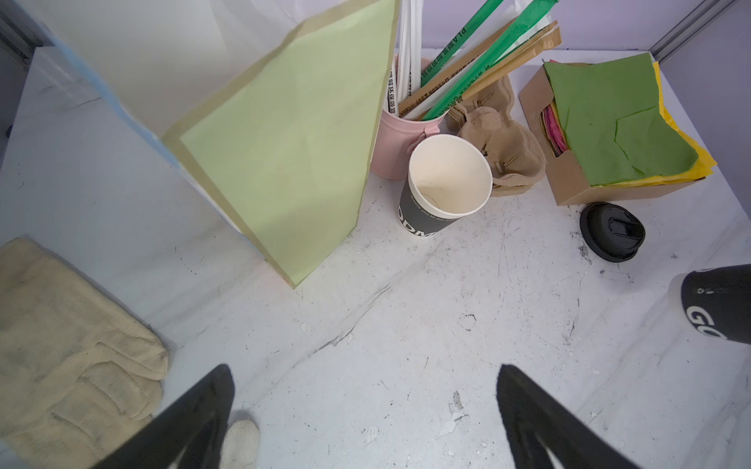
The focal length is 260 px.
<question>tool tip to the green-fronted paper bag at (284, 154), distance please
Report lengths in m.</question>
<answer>I estimate 0.098 m.</answer>
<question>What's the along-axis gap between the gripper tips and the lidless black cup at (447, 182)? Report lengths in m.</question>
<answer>0.266 m from the fingertips.</answer>
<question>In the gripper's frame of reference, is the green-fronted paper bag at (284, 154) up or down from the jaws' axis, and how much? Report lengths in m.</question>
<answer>It's 0.062 m up in the gripper's frame.</answer>
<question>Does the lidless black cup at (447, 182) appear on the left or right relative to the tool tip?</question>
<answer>Right for the lidless black cup at (447, 182).</answer>
